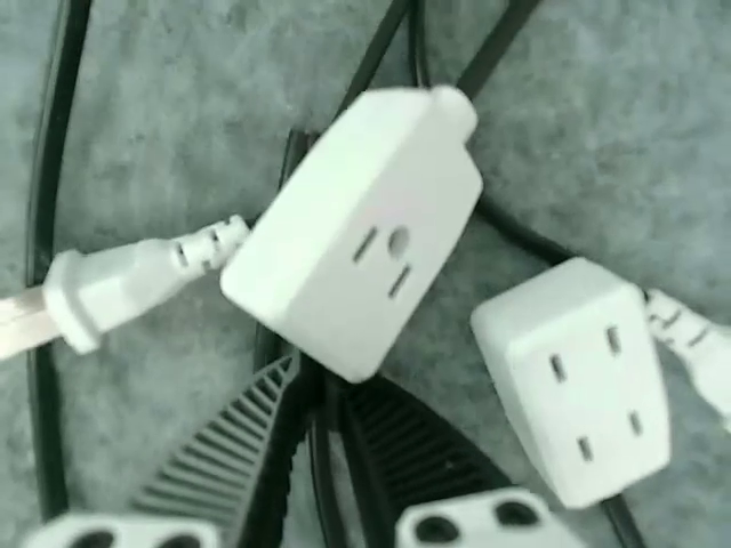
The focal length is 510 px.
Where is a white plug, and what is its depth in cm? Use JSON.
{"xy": [567, 345], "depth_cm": 10.2}
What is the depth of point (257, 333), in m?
0.116
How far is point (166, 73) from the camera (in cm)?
11.0
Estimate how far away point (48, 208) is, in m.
0.110
